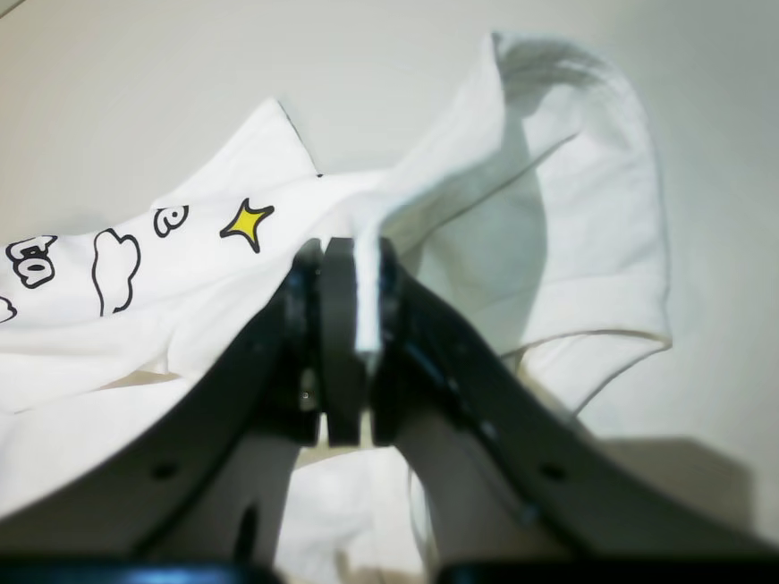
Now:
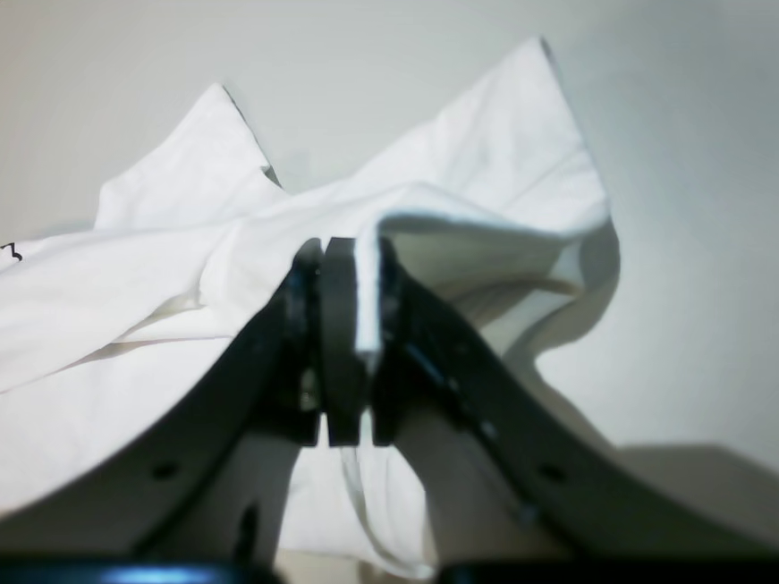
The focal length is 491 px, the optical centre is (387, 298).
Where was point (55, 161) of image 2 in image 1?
[90, 170]
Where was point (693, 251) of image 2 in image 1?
out of view
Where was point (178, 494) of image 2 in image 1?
on the gripper
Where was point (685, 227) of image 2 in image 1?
[778, 272]
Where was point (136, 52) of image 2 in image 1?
[179, 61]
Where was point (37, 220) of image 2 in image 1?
[72, 231]
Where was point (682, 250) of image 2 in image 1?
[775, 296]
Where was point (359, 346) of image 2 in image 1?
moved
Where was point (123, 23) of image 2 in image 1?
[165, 30]
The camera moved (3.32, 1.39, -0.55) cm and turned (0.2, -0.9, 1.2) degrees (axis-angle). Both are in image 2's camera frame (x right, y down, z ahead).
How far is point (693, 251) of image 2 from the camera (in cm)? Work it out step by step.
Match in image 1: out of view, so can't triangulate
Estimated depth ≈ 17.2 cm
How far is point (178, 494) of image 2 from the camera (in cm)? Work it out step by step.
Match in image 1: it moves with the camera, so can't triangulate
Estimated depth ≈ 5.4 cm
